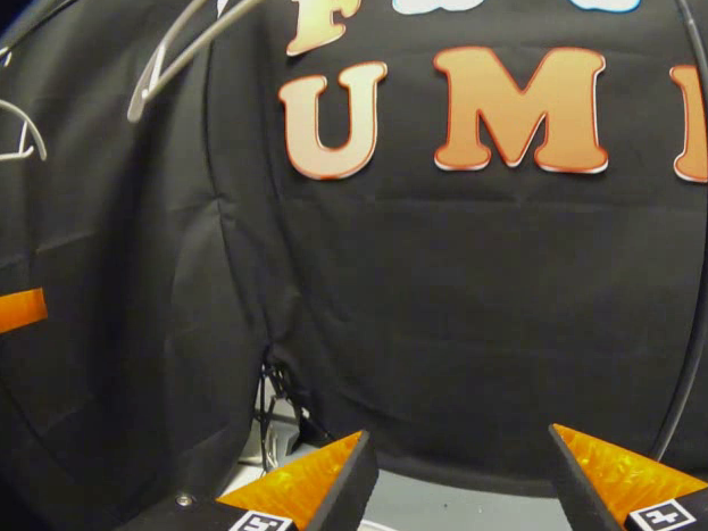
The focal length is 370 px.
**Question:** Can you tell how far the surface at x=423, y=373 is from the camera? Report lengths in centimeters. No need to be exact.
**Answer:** ~91 cm.

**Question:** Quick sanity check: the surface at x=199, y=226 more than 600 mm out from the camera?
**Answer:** Yes.

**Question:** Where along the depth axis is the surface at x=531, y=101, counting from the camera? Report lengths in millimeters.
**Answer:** ~604 mm.

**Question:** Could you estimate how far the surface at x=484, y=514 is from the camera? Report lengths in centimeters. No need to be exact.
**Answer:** ~81 cm.

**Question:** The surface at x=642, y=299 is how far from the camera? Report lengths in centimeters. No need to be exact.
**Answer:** ~58 cm.

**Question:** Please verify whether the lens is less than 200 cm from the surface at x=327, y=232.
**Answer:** Yes.

